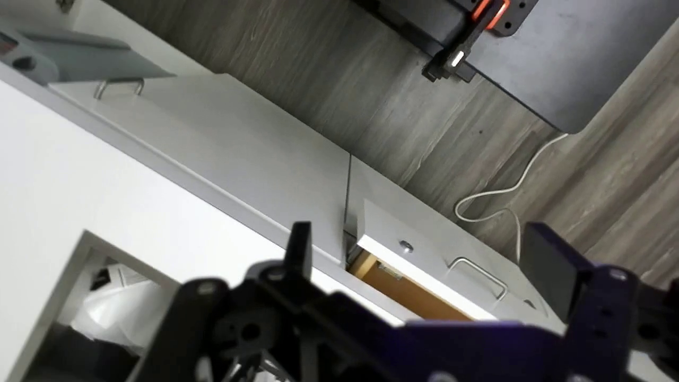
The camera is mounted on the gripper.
From the camera's viewpoint, the closer of the spot at (272, 235) and the drawer at (427, 259) is the spot at (272, 235).
The real-world distance between the spot at (256, 211) and the drawer at (427, 259) is approximately 27 centimeters.
The distance from the camera to the spot at (135, 291) comes out to 69 centimeters.
The nearer to the camera, of the spot at (563, 293) and the spot at (10, 70), is the spot at (563, 293).
The distance from the camera to the spot at (571, 76) is 48 centimeters.
In camera coordinates, the spot at (256, 211) has a depth of 53 centimeters.
